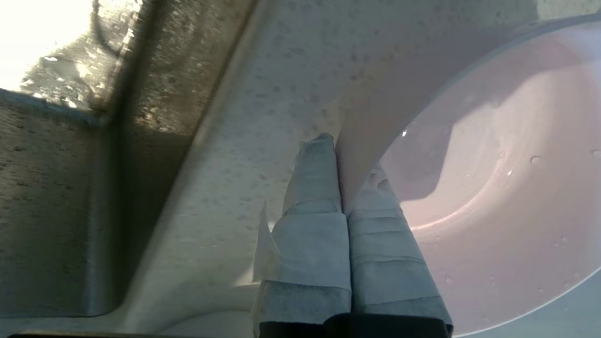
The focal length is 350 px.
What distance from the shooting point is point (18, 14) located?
0.263 meters

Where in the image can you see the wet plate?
[520,188]

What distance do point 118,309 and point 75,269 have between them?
48 millimetres

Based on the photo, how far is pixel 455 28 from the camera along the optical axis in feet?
0.500

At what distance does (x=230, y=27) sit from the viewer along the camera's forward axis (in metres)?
0.127

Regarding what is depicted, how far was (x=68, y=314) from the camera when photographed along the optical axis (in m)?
0.179

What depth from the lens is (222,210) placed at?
165mm

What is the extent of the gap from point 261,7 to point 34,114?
267 mm

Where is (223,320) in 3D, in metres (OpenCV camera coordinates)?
(-0.045, 0.088, 0.200)

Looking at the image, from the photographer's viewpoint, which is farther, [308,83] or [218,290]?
[218,290]

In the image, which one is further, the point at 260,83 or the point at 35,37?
the point at 35,37

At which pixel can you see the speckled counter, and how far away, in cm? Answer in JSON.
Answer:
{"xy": [290, 81], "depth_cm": 14.2}

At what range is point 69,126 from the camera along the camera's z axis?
0.300 m

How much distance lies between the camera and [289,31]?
0.431ft

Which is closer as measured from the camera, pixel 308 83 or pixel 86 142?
pixel 308 83

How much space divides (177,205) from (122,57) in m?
0.210

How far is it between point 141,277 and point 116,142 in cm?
16.8

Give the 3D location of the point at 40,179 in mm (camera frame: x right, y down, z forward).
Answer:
(-184, 7, 243)

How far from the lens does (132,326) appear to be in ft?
0.599
